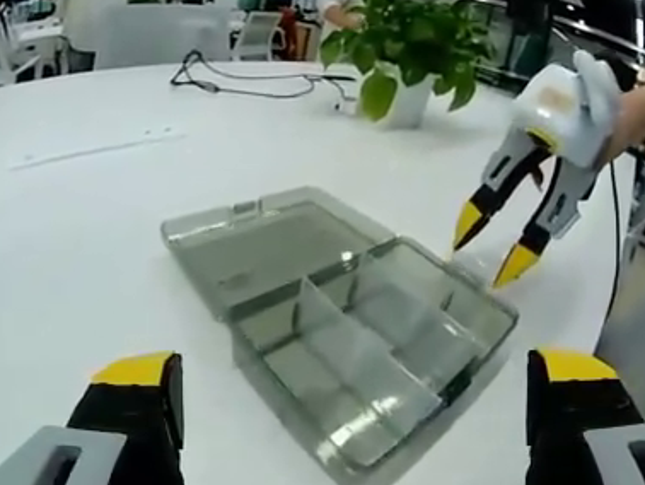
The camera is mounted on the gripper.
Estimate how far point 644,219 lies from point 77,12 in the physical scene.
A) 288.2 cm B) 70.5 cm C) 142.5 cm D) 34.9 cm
A) 288.2 cm

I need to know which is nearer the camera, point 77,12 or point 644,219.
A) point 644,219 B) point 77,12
A) point 644,219

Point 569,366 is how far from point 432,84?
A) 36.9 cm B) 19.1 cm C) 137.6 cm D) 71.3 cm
D) 71.3 cm

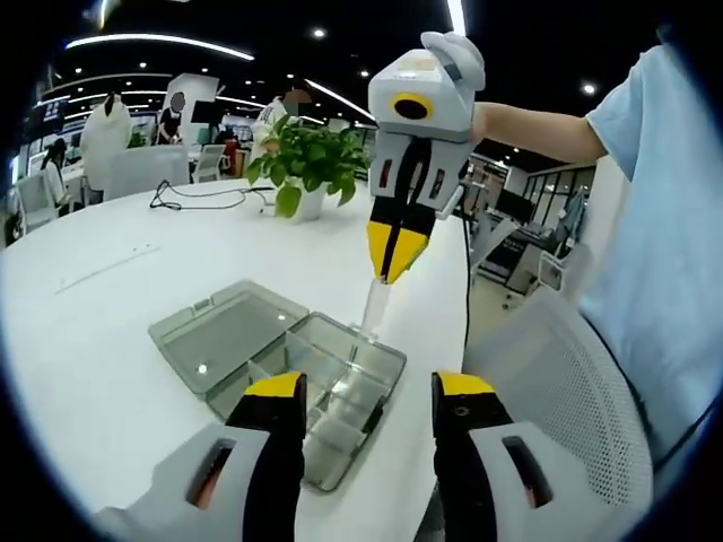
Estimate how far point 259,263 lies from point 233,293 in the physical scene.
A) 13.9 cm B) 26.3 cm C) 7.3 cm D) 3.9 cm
A) 13.9 cm

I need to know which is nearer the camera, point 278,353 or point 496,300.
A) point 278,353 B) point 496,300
A) point 278,353

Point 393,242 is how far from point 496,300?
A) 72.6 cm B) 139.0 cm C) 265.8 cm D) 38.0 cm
C) 265.8 cm

